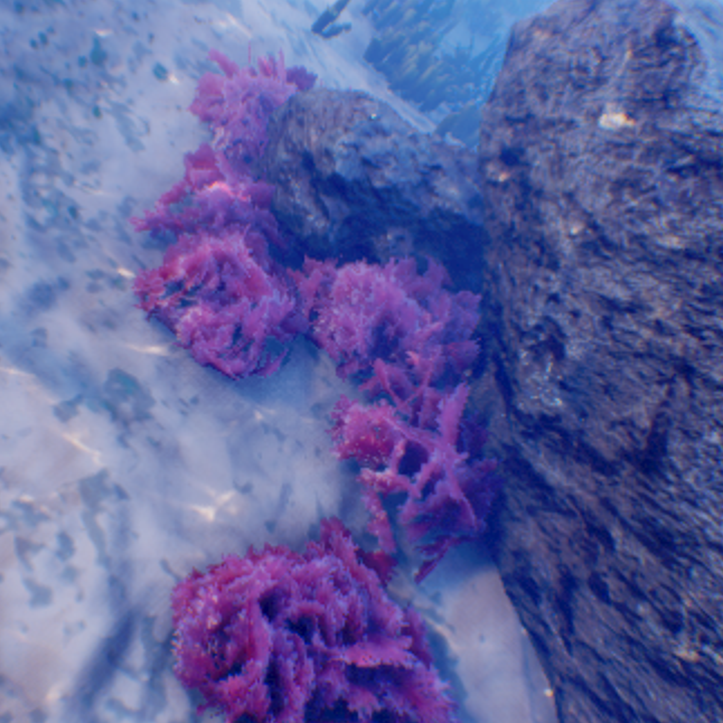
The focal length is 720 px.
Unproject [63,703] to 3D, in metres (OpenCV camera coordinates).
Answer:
(-1.57, 1.80, 3.60)

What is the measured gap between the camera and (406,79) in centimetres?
1042

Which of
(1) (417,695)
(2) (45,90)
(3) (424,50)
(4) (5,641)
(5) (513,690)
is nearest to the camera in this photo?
(4) (5,641)

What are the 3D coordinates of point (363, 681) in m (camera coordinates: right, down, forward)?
(0.00, 1.95, 4.36)

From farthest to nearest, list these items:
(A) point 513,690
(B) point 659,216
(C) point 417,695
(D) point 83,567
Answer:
(A) point 513,690, (B) point 659,216, (C) point 417,695, (D) point 83,567

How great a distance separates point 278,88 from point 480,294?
10.2 feet

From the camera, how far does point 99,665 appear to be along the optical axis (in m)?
3.82

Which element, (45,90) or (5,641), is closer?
(5,641)

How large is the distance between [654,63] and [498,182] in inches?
56.2

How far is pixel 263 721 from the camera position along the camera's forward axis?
154 inches

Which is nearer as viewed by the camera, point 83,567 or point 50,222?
point 83,567

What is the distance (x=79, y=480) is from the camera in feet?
14.4

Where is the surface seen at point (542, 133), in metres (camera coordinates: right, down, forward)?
(1.36, -1.75, 5.67)

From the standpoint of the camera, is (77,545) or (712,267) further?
(712,267)

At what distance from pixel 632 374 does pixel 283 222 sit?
3.31 meters

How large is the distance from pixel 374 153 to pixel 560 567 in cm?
358

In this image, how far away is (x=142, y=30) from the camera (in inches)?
299

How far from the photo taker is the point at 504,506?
18.4ft

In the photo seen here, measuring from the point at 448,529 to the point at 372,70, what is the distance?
7.50 m

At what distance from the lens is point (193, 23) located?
8.10 meters

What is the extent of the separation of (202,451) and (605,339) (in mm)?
2863

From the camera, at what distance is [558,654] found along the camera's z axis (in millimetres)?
5260

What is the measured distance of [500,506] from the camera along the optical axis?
5658mm
